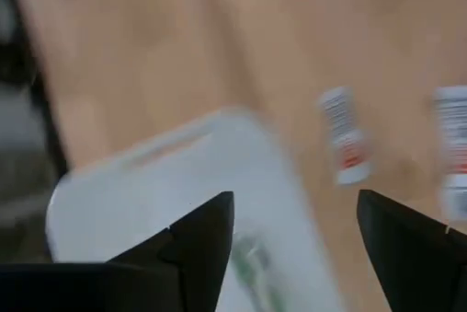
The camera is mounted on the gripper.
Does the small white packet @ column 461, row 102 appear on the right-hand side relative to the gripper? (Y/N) Y
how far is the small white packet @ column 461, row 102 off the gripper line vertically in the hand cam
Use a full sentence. To bring the jaws onto the small white packet @ column 461, row 102 vertically in the wrist view, the gripper should travel 1.9 centimetres up.
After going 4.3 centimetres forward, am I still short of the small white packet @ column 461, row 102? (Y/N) Y
